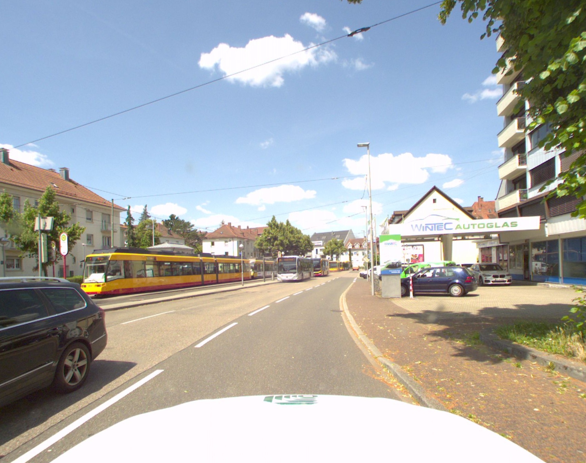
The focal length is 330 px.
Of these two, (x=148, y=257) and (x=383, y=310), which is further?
(x=148, y=257)

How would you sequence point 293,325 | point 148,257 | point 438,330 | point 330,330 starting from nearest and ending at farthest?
1. point 438,330
2. point 330,330
3. point 293,325
4. point 148,257

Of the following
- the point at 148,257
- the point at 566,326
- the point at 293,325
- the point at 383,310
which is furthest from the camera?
the point at 148,257

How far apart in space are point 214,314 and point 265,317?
204 centimetres

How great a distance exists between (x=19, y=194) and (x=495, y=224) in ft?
136

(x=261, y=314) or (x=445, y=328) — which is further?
(x=261, y=314)

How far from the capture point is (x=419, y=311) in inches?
439

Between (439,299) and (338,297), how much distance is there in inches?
215

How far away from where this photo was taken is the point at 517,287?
21.6m

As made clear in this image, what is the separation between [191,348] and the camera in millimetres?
6442

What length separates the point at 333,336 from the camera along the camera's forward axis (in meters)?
7.40

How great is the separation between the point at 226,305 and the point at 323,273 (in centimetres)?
4573

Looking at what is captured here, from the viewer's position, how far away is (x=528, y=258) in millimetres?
27799

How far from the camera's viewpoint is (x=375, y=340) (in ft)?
22.6

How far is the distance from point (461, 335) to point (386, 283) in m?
9.30

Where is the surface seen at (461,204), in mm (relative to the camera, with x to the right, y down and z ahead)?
(24258, -3627, 49396)

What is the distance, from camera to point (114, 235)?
44.7 metres

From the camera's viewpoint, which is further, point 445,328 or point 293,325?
point 293,325

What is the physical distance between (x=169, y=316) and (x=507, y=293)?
16.0 metres

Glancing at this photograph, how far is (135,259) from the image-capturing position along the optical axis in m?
23.5

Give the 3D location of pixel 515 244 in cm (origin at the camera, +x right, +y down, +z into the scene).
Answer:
(1793, 114, 2731)

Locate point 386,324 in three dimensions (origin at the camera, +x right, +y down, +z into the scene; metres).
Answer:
(2.48, 2.48, 8.75)

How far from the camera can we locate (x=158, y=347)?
659 cm
